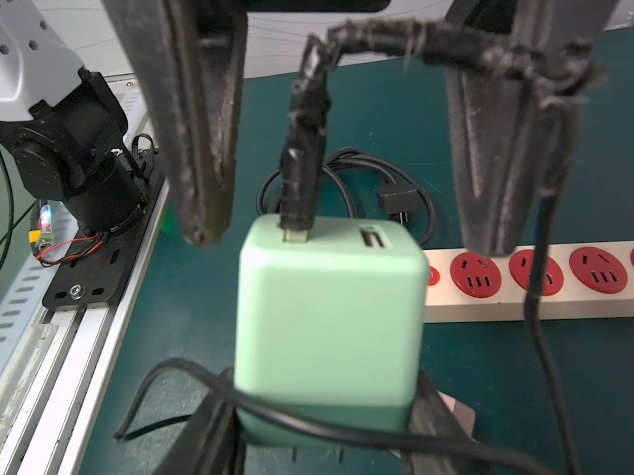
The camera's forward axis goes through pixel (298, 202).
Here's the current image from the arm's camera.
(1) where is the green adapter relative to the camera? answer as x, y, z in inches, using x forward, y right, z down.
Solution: (2.9, 0.1, 0.8)
